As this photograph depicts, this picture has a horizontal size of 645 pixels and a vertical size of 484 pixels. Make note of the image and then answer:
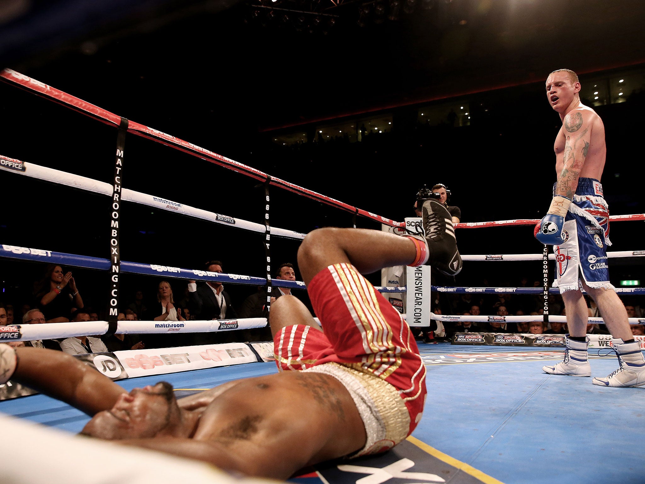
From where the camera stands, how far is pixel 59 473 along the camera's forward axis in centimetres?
24

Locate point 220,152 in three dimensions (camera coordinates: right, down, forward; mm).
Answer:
(-1991, -1751, 8422)

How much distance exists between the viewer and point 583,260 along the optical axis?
235 cm

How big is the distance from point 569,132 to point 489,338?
8.72 feet

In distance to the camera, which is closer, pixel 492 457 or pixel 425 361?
pixel 492 457

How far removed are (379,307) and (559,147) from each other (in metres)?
2.05

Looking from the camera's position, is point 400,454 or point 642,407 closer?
point 400,454

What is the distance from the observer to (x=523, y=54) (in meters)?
8.33

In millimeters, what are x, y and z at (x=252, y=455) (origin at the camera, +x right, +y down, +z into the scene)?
(-110, 333, 672)

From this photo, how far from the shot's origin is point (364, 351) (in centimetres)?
102

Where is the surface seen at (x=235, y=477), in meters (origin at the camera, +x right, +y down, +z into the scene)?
(-0.06, 0.16, 0.28)

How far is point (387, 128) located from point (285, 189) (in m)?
7.87

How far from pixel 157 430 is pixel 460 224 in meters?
4.00

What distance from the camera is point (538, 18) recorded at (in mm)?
7340

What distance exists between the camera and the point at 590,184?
236cm

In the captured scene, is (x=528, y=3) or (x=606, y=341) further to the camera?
(x=528, y=3)

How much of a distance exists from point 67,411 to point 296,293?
8899mm

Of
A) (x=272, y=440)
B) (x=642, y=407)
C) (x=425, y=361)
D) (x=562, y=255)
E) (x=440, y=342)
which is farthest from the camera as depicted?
(x=440, y=342)

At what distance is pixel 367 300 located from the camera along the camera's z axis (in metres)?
1.07

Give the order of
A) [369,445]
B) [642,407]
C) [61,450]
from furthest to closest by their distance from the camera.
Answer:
[642,407] > [369,445] > [61,450]

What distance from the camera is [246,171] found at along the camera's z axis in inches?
110

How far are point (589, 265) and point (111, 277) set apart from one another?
2.42 metres

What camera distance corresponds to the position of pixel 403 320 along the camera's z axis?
1150mm
